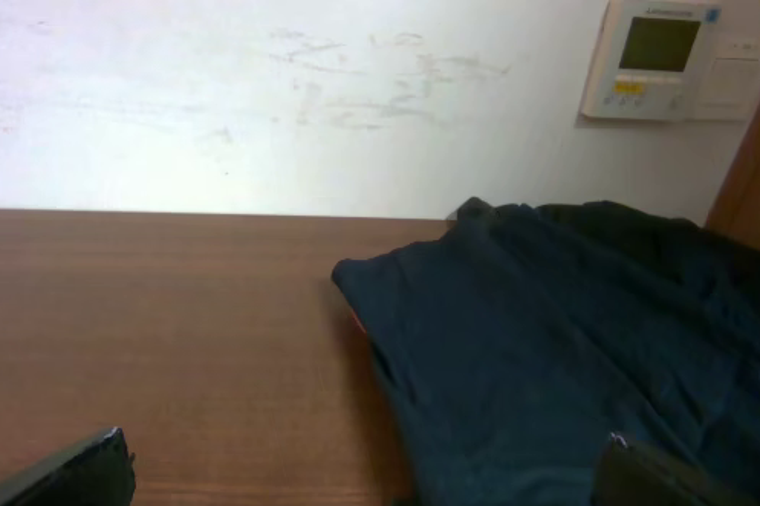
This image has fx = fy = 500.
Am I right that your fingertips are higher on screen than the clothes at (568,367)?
no
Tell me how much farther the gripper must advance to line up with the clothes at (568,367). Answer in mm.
213
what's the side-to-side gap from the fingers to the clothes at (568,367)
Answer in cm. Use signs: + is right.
14.0
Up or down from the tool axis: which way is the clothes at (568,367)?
down
